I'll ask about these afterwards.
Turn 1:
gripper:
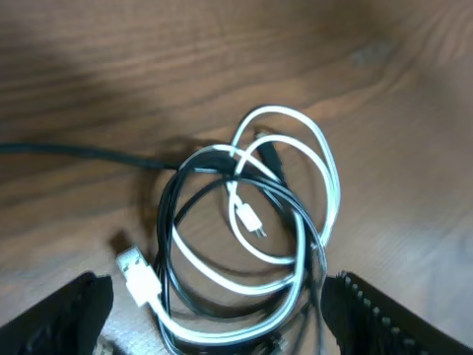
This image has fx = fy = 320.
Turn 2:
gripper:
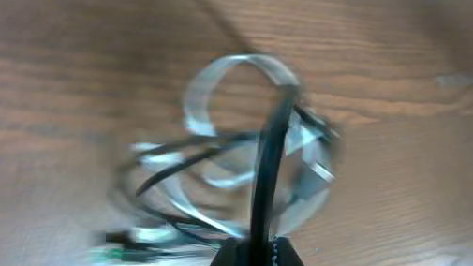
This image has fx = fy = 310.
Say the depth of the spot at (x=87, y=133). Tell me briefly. About 0.23m from the camera.
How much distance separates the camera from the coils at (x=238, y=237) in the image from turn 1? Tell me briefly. About 0.21m from the camera.
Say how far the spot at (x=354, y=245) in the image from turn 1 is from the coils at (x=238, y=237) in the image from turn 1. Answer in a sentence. It comes to 0.12m.
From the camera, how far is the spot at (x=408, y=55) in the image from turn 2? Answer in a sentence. It's roughly 0.35m from the lens.
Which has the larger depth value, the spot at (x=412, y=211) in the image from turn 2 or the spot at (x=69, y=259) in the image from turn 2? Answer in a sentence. The spot at (x=412, y=211) in the image from turn 2 is the farther one.
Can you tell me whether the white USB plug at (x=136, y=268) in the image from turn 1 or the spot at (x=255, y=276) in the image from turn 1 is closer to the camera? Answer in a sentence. The white USB plug at (x=136, y=268) in the image from turn 1 is closer.
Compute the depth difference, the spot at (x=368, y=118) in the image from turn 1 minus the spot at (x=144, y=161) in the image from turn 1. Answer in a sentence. The spot at (x=368, y=118) in the image from turn 1 sits 0.12m further back.
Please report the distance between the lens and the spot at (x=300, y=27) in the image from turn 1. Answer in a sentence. Its depth is about 0.27m.
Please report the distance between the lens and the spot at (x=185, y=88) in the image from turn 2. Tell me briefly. Roughly 0.26m.
